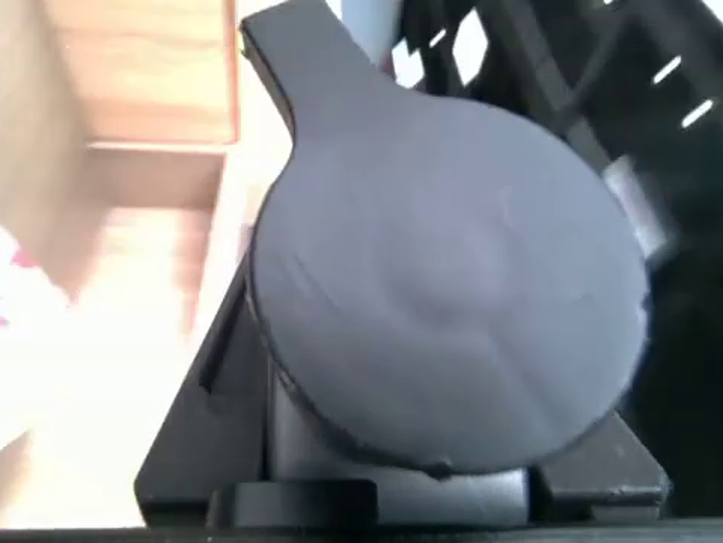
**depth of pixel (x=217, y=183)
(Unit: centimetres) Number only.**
85.7

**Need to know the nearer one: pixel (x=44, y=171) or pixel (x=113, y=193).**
pixel (x=44, y=171)

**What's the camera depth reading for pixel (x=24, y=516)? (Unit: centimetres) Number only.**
56.1

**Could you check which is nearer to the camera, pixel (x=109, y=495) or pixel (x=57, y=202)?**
pixel (x=109, y=495)

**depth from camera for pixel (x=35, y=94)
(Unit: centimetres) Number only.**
60.9

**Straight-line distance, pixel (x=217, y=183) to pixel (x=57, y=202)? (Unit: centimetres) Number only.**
26.2

